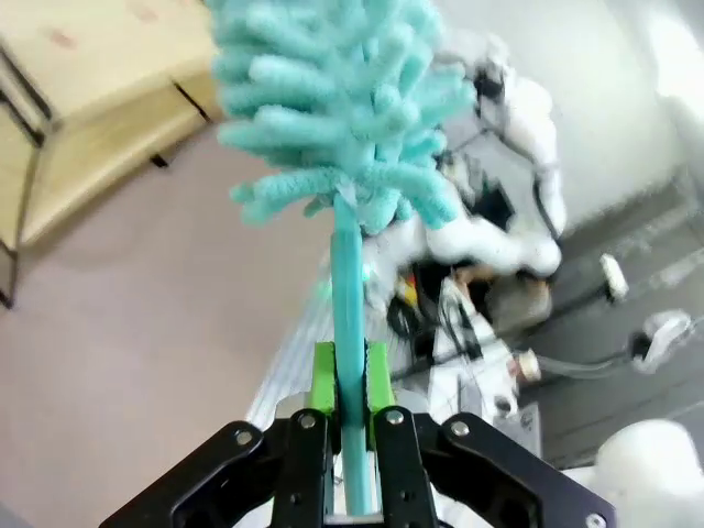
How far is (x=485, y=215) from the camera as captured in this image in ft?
7.956

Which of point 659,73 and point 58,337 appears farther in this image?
point 659,73

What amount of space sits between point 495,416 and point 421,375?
0.407 metres

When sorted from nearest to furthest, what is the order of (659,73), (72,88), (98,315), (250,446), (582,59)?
1. (250,446)
2. (72,88)
3. (98,315)
4. (659,73)
5. (582,59)

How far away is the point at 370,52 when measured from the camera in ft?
0.318

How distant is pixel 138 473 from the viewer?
0.436 meters

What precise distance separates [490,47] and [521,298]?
1.635 meters

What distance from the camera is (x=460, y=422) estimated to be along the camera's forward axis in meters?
0.101

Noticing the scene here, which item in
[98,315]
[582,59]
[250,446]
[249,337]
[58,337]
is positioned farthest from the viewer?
[582,59]

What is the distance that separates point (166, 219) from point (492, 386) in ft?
4.091

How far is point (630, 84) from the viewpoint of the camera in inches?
108.24

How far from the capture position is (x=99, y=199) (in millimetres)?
564

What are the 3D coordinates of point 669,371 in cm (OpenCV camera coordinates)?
(217.9, 69.9, 207.4)

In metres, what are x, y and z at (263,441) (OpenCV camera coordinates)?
(-0.024, 0.045, 0.097)

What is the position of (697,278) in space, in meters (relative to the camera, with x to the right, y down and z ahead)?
(2.694, 0.070, 2.283)

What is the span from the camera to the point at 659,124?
2.880 metres

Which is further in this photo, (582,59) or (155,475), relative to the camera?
(582,59)

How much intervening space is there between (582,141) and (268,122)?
13.434 feet

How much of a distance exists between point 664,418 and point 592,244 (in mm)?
2058

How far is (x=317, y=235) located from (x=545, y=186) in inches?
23.90

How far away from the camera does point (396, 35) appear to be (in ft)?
0.307

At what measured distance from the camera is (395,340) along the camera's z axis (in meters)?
1.262

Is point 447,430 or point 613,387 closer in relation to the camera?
point 447,430
